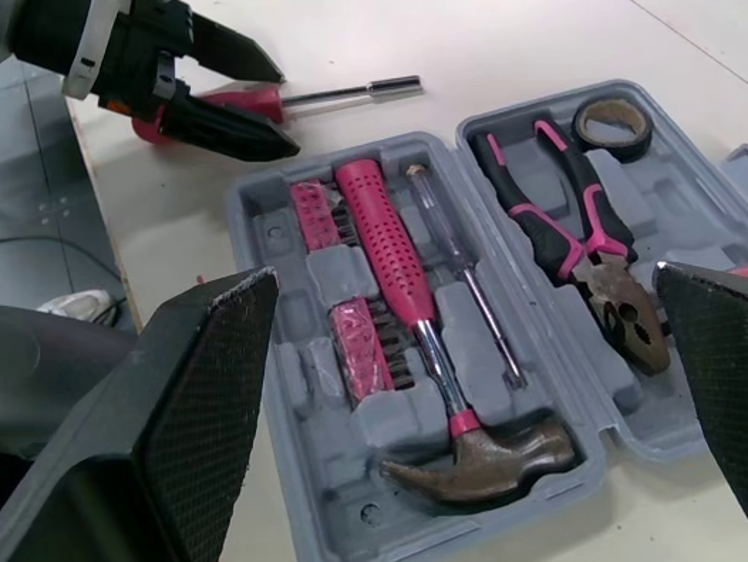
Depth estimate for the hammer, please. (in cm) Roughly is fine. Don't use digits.

twenty-one centimetres

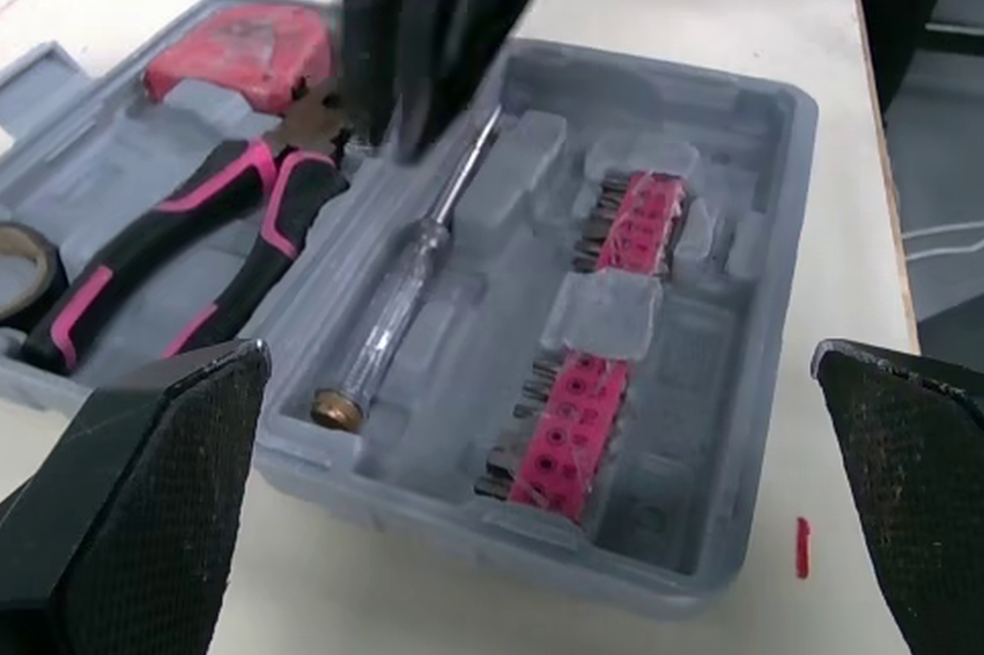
Depth estimate for the pink bit strip near <574, 429>, please. (in cm) Roughly is fine. Don't use digits.

nineteen centimetres

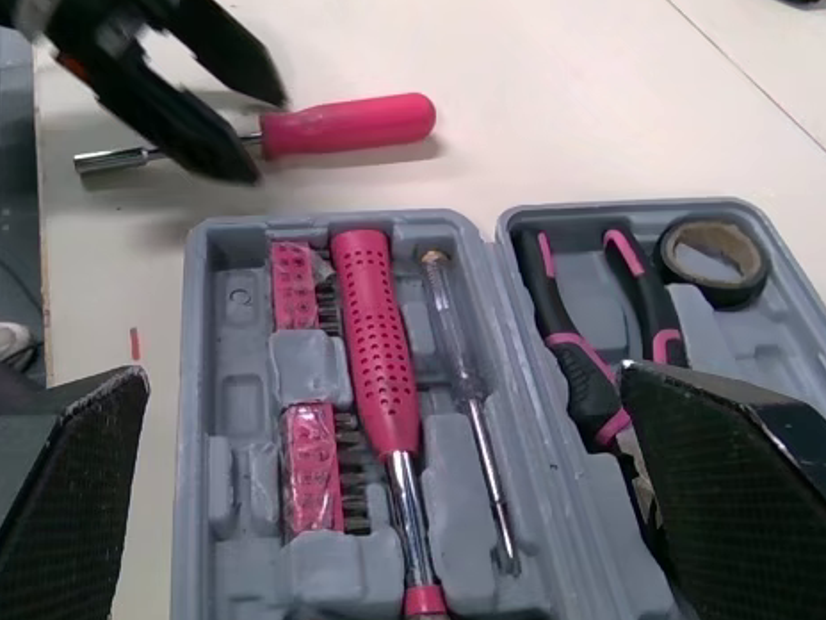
Depth estimate for the pliers near <597, 410>, please. (in cm) Roughly is fine. Don't use digits.

twenty-four centimetres

